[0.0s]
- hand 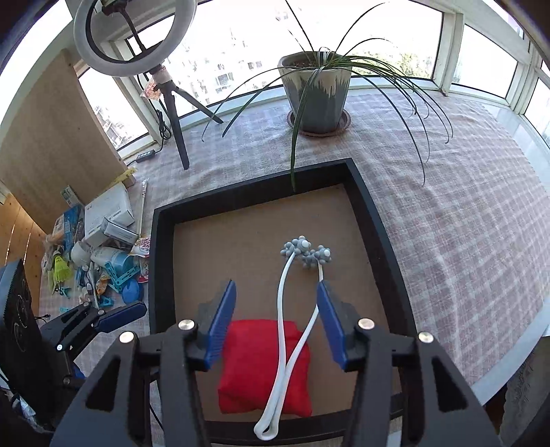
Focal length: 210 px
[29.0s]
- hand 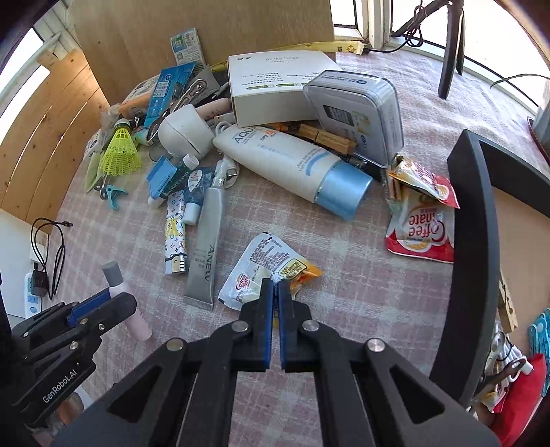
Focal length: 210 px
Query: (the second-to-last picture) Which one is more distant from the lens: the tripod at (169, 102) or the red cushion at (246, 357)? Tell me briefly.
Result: The tripod is farther.
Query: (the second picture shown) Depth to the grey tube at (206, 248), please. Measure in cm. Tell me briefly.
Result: The grey tube at (206, 248) sits about 15.5 cm away.
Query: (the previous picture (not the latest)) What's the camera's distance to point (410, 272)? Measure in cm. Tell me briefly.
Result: Its depth is about 24.4 cm.
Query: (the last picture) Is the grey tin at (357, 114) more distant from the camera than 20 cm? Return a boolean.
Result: False
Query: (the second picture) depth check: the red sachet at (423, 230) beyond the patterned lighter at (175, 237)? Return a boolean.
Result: False
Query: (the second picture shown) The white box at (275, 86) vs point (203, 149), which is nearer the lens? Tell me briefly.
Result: The white box at (275, 86) is closer.
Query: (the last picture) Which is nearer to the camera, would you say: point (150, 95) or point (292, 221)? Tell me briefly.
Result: Point (292, 221) is in front.
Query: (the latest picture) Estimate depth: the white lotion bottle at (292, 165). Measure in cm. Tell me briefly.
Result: Roughly 14.2 cm.
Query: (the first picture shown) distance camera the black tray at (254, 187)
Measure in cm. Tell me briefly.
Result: 29.8 cm.
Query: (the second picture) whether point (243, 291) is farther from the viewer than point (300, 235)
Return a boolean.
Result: False
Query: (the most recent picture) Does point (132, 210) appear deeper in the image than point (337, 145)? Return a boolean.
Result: True
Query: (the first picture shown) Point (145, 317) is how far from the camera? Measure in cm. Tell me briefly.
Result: That's 27.4 cm.
